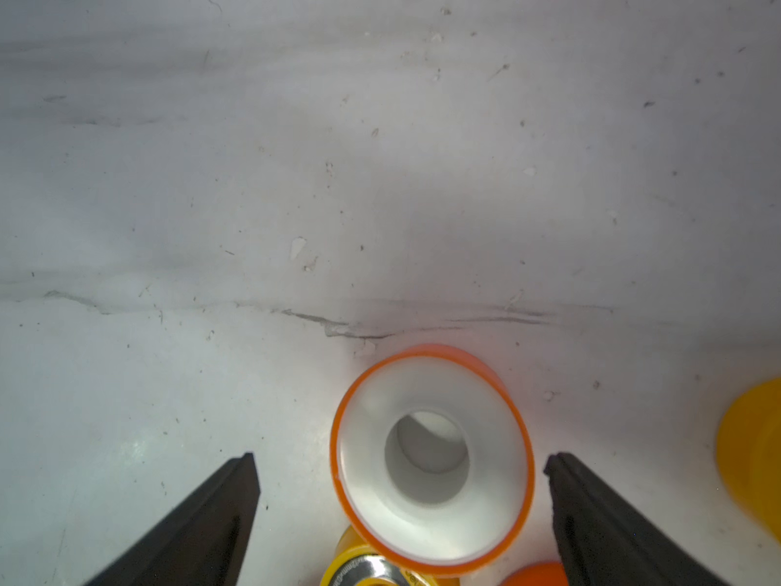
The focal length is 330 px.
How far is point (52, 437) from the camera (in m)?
0.186
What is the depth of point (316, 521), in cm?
15.0
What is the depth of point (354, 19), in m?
0.153
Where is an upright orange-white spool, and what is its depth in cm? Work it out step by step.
Location: (491, 457)
Edges: (342, 505), (522, 422)
Size in the image = √((522 − 342)² + (505 − 422)²) = 198 px
Real size ≈ 7.3 cm
Distance = focal length × real size / size in the image = 330 × 7.3 / 198 = 12.2 cm
